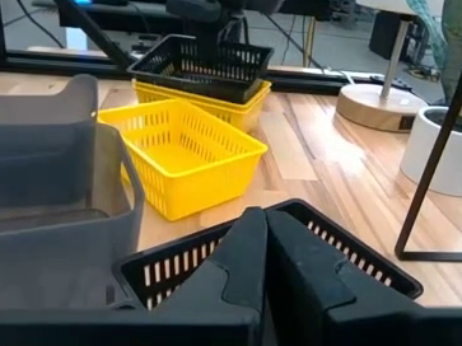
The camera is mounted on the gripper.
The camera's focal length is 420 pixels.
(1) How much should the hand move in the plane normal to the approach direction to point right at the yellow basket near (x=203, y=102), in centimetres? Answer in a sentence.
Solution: The in-plane displacement from the gripper axis to the yellow basket near (x=203, y=102) amounts to 4.2 cm to the left and 6.6 cm down.
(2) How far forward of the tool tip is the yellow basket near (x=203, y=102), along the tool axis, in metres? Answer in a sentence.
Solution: The forward distance from the fingertips along the approach axis to the yellow basket near (x=203, y=102) is 0.392 m.
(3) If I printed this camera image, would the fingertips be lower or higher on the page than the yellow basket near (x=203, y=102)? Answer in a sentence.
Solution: The fingertips are lower in the camera image.
